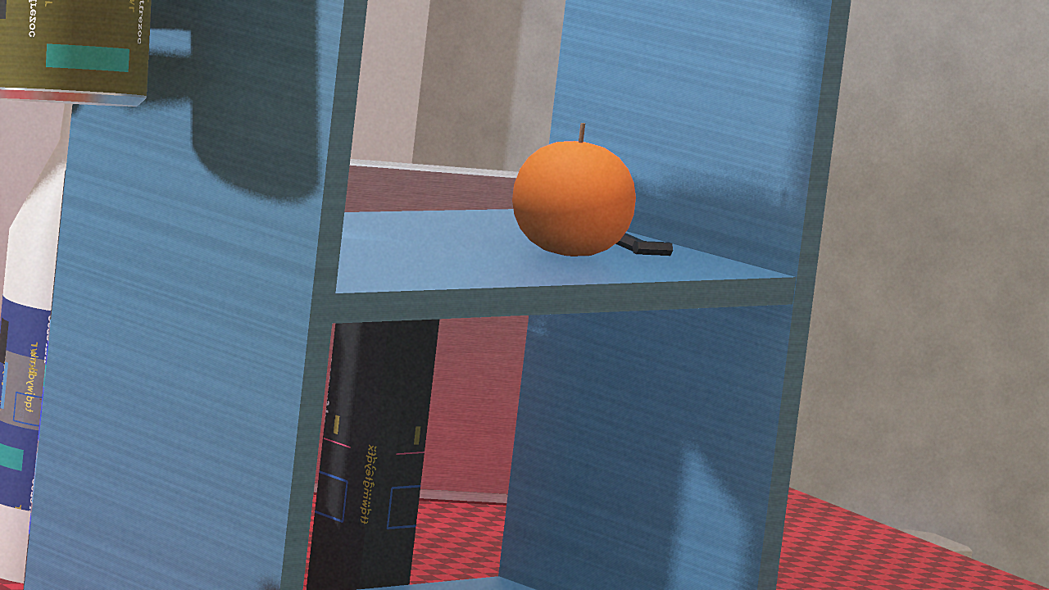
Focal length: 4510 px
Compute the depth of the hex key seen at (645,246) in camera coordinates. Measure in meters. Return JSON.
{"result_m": 2.35}
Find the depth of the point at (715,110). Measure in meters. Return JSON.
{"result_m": 2.38}
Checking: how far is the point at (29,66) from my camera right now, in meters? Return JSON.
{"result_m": 2.09}
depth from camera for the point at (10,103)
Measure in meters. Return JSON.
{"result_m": 3.14}
